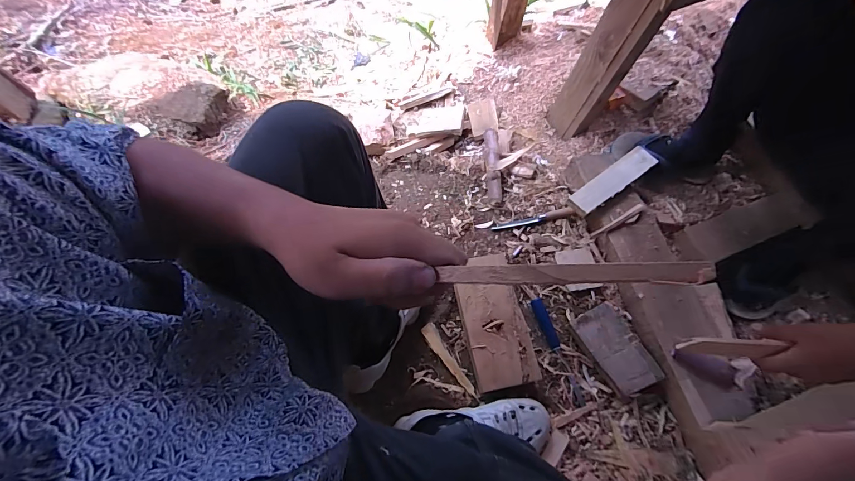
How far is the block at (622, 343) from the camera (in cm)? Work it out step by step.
Edges: (587, 310), (645, 389)
Real size ≈ 19.1 cm
Size in pixels = √((645 − 587)² + (389 − 310)²) = 98 px
Focal length ≈ 380 px
Depth = focal length × real size ÷ size in pixels = 380 × 19.1 ÷ 98 = 74.1 cm
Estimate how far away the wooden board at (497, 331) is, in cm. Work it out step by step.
Edges: (479, 257), (511, 387)
Real size ≈ 26.6 cm
Size in pixels = √((511 − 479)² + (387 − 257)²) = 134 px
Depth = focal length × real size ÷ size in pixels = 380 × 26.6 ÷ 134 = 75.4 cm
